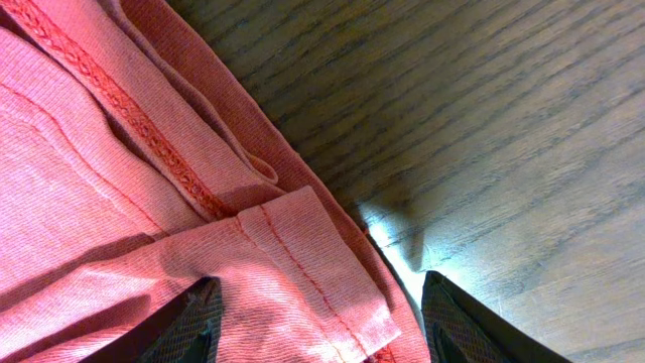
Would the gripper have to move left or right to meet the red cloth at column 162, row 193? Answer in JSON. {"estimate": "left"}
